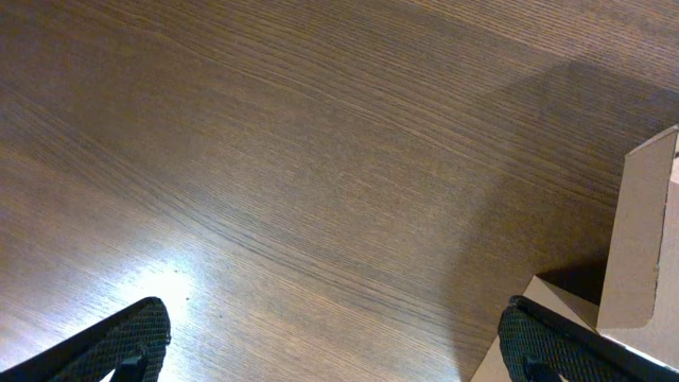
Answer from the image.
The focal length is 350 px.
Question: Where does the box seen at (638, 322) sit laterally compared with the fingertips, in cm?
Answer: Should be 15.8 cm right.

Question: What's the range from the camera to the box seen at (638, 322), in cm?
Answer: Its depth is about 18.0 cm.

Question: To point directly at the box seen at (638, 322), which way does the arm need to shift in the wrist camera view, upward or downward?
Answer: Needs to go down.

